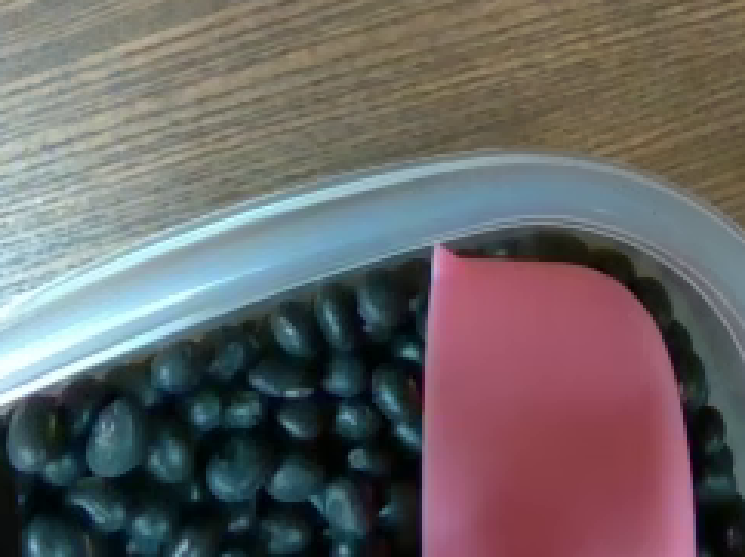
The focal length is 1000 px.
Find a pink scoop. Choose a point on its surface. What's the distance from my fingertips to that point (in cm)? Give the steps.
Where the fingertips would meet: at (502, 521), depth ≈ 9.5 cm
Pink scoop: at (558, 469), depth ≈ 13.1 cm
Ahead = object depth - fingertip depth = 13.1 - 9.5 = 3.6 cm
Right of the fingertips ≈ 0.7 cm
Down from the fingertips ≈ 0.7 cm
Straight-line distance = √(ahead² + right² + down²) = √(3.6² + 0.7² + 0.7²) = 3.7 cm
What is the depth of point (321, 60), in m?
0.210
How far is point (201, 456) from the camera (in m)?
0.156
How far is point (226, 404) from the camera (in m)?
0.157
